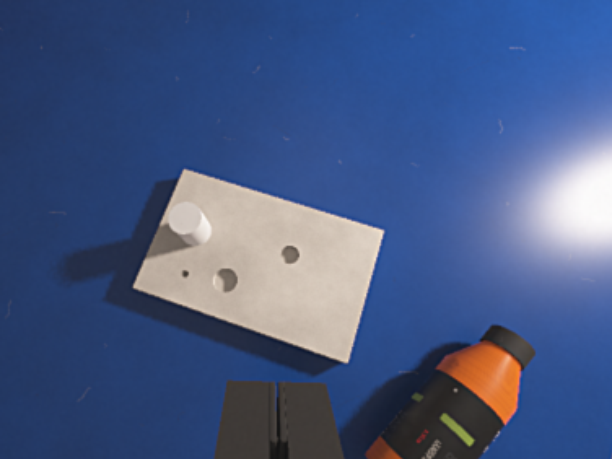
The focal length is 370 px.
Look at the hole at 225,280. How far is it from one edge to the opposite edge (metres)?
0.019
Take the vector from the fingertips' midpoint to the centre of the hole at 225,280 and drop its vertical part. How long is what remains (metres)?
0.075
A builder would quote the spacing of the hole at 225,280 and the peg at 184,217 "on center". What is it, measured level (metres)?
0.046
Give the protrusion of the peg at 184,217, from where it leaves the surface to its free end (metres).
0.035
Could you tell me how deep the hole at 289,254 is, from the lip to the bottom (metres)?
0.007
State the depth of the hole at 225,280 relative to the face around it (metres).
0.006
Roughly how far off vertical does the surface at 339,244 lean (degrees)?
90
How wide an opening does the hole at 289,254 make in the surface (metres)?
0.015
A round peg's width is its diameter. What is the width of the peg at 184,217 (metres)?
0.023
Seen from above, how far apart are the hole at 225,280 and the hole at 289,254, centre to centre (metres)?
0.053
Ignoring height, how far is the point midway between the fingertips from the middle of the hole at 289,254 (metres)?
0.082
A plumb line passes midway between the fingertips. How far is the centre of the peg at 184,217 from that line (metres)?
0.120
